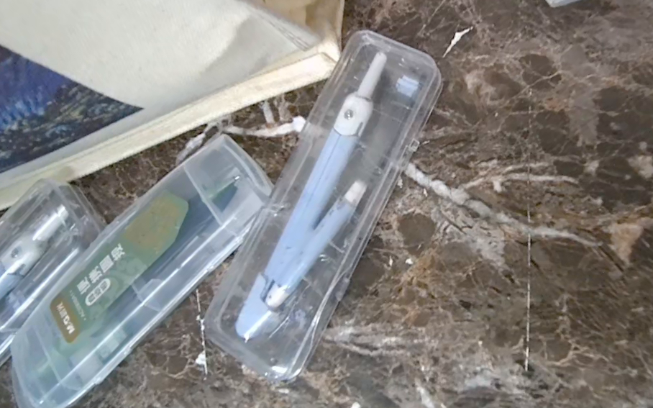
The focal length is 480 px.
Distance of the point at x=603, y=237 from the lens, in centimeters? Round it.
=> 17
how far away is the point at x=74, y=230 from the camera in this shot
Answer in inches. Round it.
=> 10
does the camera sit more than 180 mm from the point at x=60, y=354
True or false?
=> True.
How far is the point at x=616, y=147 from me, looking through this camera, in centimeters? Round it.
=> 17
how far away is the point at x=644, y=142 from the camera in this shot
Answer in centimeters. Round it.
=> 17
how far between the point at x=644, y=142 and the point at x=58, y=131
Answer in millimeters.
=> 231
